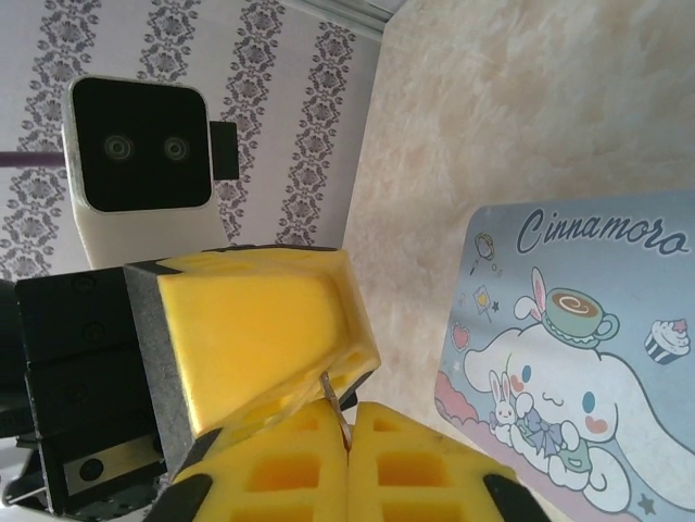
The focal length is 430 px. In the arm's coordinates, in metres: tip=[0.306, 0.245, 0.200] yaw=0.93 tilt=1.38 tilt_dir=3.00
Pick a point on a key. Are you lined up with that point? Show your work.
Key: pixel (335, 402)
Going straight down, the gripper lands at: (350, 427)
Offset right in the image: about 0.006 m, ignoring height (the point only appears left of the landing spot because of the viewpoint)
Offset up in the image: about 0.003 m
Image right, in the arm's axes = (cos(yaw), sin(yaw)) = (cos(0.93), sin(0.93)) = (0.598, 0.802)
Image up, in the arm's axes = (-sin(yaw), cos(yaw)) = (-0.802, 0.598)
Move = offset right * image right + offset up * image up = 0.006 * (0.598, 0.802) + 0.003 * (-0.802, 0.598) = (0.001, 0.007) m
Goal = tip + move = (0.306, 0.245) + (0.001, 0.007) = (0.307, 0.252) m
Length of the move = sqrt(0.001^2 + 0.007^2) = 0.007 m
Lined up (within 0.02 m)? 0.007 < 0.02, so yes
